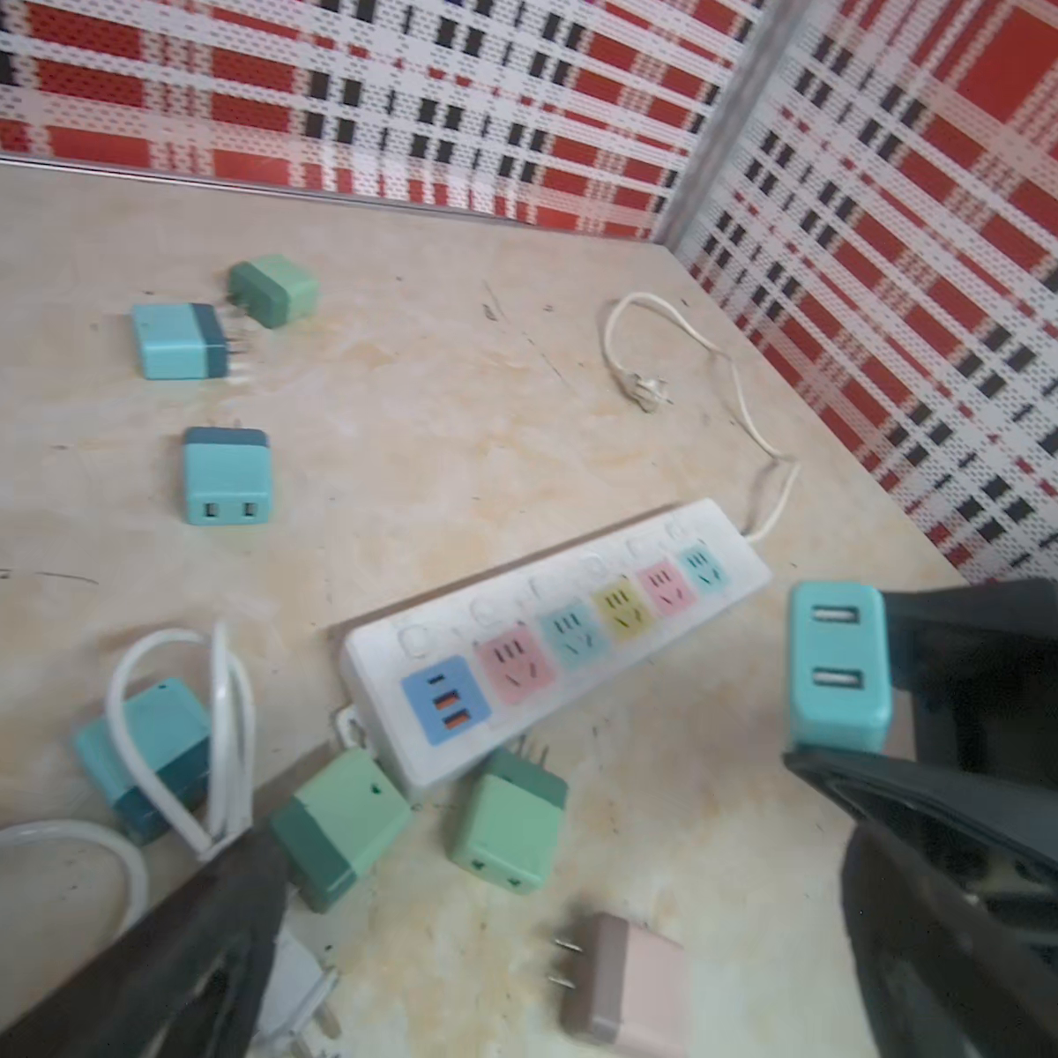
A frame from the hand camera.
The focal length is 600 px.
[request] Does the power strip @ [458, 670] measure wider than 20 centimetres across?
A. No
B. Yes
[reply] A. No
[request] Does the green plug @ [506, 843] measure wider than 7 centimetres across?
A. Yes
B. No
[reply] B. No
[request] Depth-wise, which is further back, the teal cube-shaped charger plug @ [841, 655] or the green plug @ [506, 843]?
A. the green plug
B. the teal cube-shaped charger plug
[reply] A. the green plug
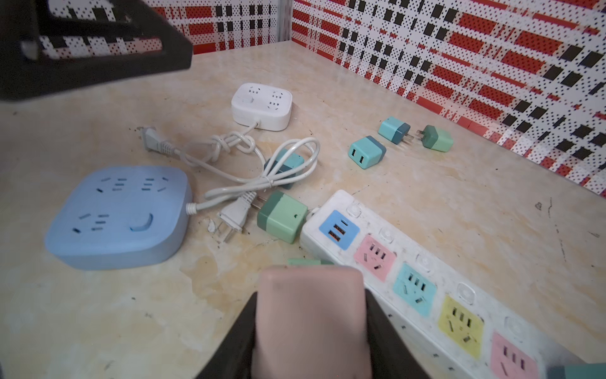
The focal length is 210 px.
[request] Does the teal plug @ [367, 150] measure wider than 3 centimetres across?
A. No
B. Yes
[reply] B. Yes
[request] Depth-wise, which is further back, the green plug @ [436, 140] or the power strip @ [478, 340]?
A. the green plug
B. the power strip
[reply] A. the green plug
